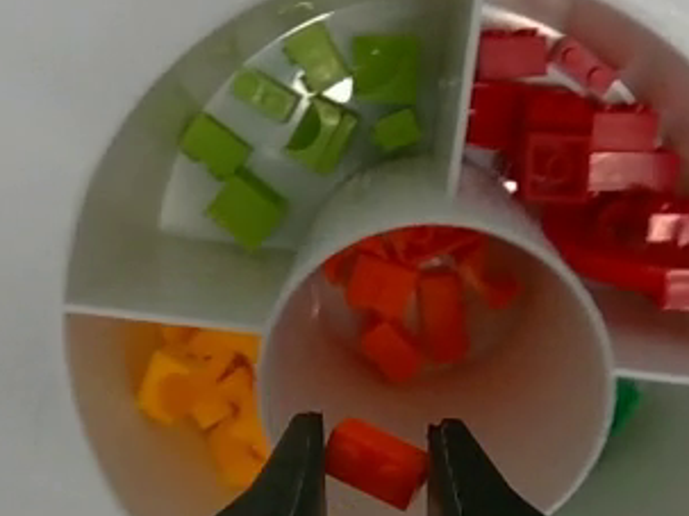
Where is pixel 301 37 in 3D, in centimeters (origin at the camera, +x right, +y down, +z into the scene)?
(-1.0, -5.4, 22.3)

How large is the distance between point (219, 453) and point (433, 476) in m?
0.11

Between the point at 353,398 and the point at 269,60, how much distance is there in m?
0.09

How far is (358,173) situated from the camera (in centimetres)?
22.9

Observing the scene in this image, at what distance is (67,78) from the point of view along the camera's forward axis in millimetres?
259

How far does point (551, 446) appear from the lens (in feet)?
0.55

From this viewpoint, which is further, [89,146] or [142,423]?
[89,146]

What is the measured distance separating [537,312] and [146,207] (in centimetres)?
9.7

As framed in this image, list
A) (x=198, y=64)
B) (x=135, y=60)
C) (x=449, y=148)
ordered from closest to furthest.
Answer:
(x=449, y=148)
(x=198, y=64)
(x=135, y=60)

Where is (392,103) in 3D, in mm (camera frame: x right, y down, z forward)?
(12, -38, 223)

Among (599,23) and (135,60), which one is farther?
(135,60)

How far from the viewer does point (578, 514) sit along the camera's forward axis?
0.21 metres

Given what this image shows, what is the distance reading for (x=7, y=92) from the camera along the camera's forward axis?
26.1 cm

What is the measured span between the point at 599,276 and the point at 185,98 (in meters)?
0.10

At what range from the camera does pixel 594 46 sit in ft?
0.69

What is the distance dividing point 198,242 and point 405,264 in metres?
0.05

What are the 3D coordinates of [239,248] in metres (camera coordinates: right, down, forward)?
(-0.027, -0.002, 0.232)

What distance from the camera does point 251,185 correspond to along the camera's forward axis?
22.8 cm

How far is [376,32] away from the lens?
0.22 metres

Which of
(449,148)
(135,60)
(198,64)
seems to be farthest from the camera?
(135,60)

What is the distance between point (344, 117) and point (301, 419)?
105 millimetres

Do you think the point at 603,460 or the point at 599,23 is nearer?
the point at 599,23

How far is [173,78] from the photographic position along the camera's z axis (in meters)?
0.19
